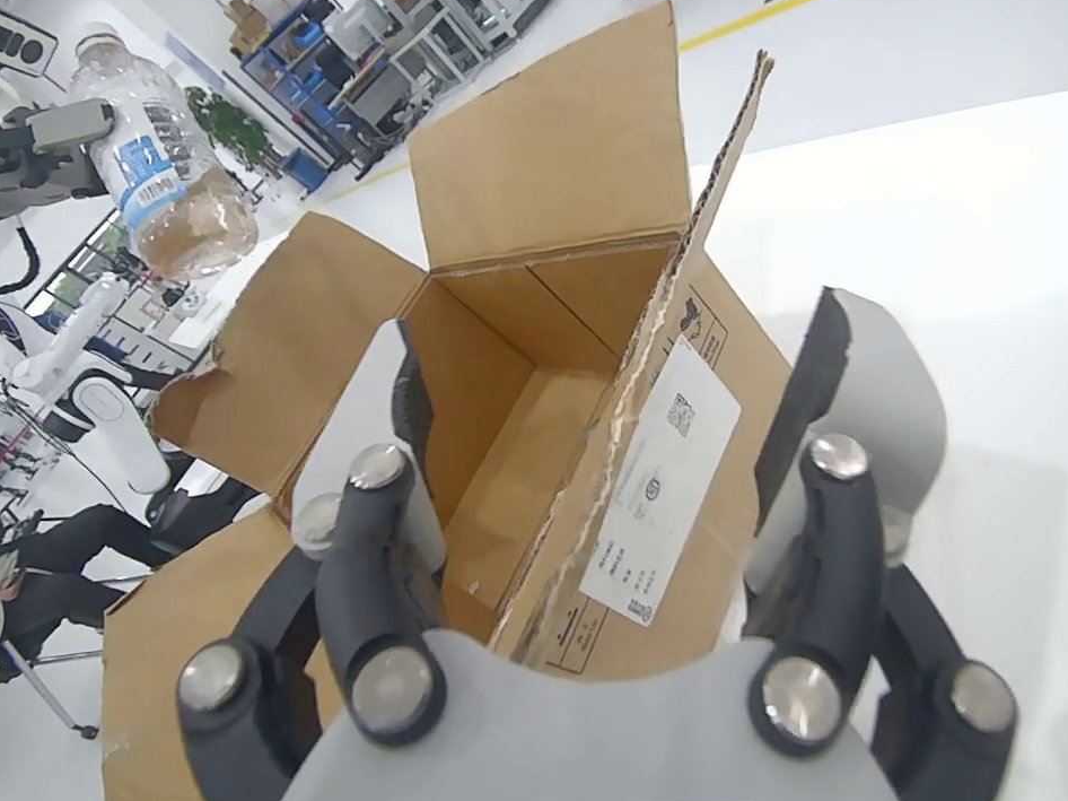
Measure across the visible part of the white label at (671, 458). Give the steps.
Actual span ≈ 12.7 cm
Endpoints: (609, 606), (710, 367)
Span in the image = √((710 - 609)² + (606 - 367)²) = 259 px
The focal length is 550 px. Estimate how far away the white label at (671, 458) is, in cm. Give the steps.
Depth = focal length · actual span / span in the image = 550 · 12.7 / 259 = 27.0 cm
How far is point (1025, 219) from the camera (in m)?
0.342
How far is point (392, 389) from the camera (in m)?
0.104
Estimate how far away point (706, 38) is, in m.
2.379
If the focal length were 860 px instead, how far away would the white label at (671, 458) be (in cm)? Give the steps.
Depth = focal length · actual span / span in the image = 860 · 12.7 / 259 = 42.2 cm
